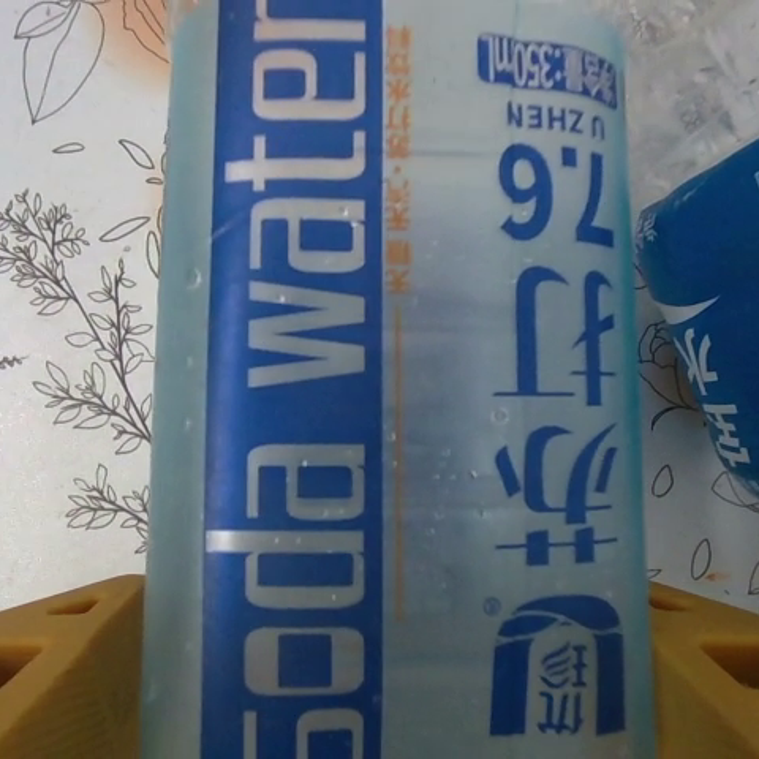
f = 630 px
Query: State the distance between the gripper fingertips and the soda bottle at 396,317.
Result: 55 mm.
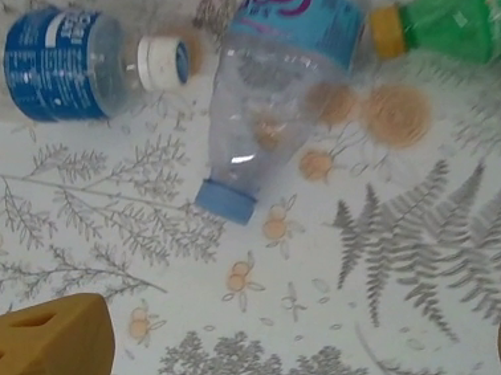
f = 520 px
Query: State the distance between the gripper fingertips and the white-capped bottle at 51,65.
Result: 233 mm.
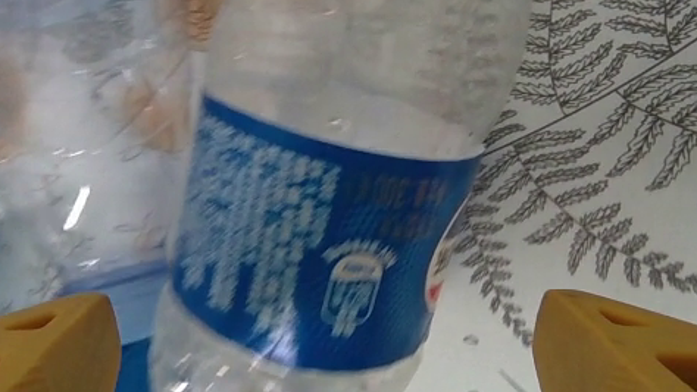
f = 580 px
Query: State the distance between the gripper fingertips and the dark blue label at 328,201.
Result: 20 mm.
